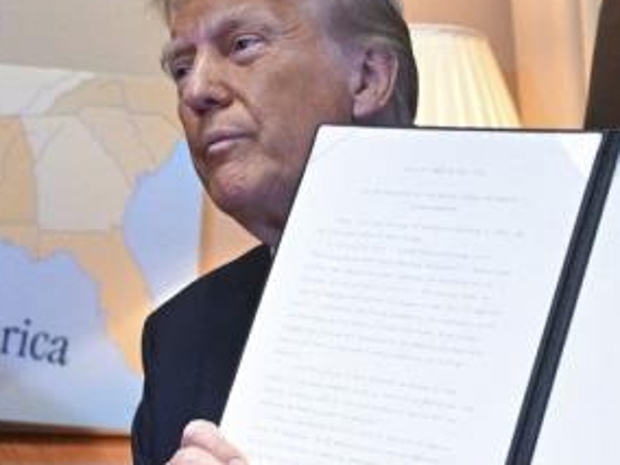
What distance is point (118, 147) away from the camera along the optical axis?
2.45 m

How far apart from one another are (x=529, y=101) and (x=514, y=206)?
2082 mm

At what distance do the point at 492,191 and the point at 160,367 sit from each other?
0.56 m

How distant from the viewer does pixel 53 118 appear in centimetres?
244

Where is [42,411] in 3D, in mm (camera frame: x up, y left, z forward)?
(-317, 474, 2349)

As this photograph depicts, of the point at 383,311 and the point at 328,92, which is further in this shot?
the point at 328,92

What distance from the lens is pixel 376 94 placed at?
4.37 feet

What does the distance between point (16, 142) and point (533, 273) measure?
6.01 ft

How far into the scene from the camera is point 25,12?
8.57 feet

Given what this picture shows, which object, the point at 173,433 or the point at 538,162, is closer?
the point at 538,162

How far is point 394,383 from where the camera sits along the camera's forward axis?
76cm

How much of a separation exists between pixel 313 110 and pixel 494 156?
513mm

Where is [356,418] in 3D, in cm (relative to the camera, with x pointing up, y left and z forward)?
(-11, -3, 76)

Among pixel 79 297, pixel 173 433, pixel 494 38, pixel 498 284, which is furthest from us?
pixel 494 38

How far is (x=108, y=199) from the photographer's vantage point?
2.45 meters

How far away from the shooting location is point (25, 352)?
7.74 feet

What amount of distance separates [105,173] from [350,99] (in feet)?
3.96

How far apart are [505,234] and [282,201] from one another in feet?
1.71

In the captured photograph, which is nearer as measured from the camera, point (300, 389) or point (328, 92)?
point (300, 389)

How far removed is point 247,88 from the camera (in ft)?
4.19

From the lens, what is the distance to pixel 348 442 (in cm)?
76

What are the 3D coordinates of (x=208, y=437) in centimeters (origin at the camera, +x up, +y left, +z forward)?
(-13, 6, 82)

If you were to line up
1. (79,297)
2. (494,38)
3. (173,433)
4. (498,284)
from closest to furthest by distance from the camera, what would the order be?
(498,284)
(173,433)
(79,297)
(494,38)
